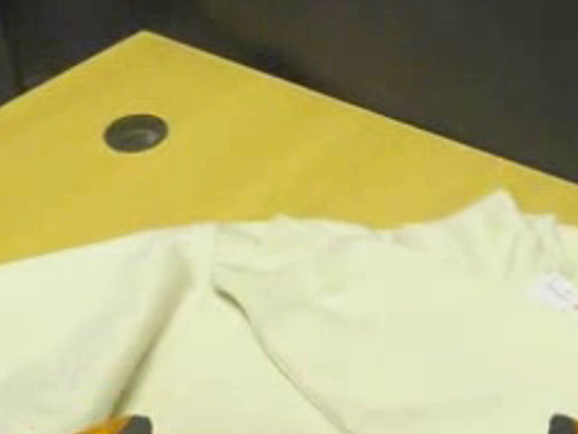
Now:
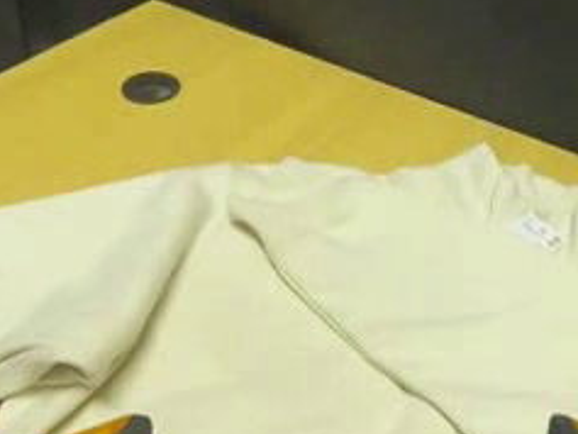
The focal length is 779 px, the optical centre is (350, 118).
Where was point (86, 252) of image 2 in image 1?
[56, 326]
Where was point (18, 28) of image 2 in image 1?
[7, 69]
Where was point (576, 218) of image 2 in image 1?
out of view
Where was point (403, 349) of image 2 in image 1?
out of view
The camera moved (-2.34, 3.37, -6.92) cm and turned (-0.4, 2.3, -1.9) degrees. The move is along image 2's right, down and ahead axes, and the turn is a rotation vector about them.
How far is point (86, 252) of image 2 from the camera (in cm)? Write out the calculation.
Match in image 1: (56, 326)
Lens distortion: too large to triangulate
Depth ~ 50.0 cm
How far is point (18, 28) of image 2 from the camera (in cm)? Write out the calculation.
Match in image 1: (7, 69)
Lens distortion: too large to triangulate
Depth ~ 102.2 cm
